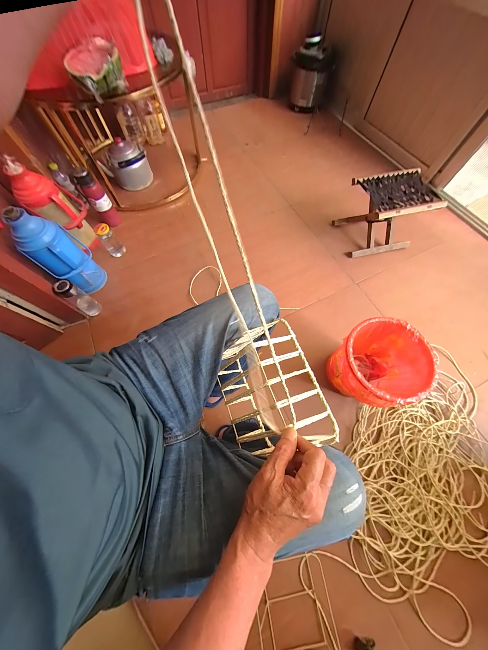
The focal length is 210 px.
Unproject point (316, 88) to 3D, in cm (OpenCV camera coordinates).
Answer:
(52.1, -170.5, 149.6)

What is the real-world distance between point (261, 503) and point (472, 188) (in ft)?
7.484

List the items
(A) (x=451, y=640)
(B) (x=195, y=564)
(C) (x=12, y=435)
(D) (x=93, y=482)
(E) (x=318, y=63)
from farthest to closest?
(E) (x=318, y=63) > (A) (x=451, y=640) > (B) (x=195, y=564) > (D) (x=93, y=482) > (C) (x=12, y=435)

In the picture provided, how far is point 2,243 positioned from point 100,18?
0.738 m

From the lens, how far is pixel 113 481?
0.815ft

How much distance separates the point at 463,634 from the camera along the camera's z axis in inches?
21.57

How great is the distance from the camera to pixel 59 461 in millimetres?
216

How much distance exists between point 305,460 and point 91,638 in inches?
32.82

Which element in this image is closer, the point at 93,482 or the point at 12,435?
the point at 12,435

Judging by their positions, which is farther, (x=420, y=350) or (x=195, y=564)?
(x=420, y=350)

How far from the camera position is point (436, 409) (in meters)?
0.764

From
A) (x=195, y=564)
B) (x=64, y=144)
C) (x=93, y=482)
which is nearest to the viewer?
(x=93, y=482)

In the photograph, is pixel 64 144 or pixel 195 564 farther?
pixel 64 144

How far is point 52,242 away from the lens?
2.349 ft

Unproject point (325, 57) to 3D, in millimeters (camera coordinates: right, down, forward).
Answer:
(540, -1766, 1370)

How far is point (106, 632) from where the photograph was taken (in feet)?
1.773

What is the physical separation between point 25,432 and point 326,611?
889 millimetres

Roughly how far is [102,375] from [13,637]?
27.0 cm

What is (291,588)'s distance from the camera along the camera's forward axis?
0.591 m

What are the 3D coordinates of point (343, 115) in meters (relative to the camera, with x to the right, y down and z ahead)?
(0.686, -1.444, 1.429)

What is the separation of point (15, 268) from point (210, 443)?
0.782 m

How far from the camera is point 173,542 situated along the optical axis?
0.289 m

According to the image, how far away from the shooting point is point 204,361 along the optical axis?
15.75 inches
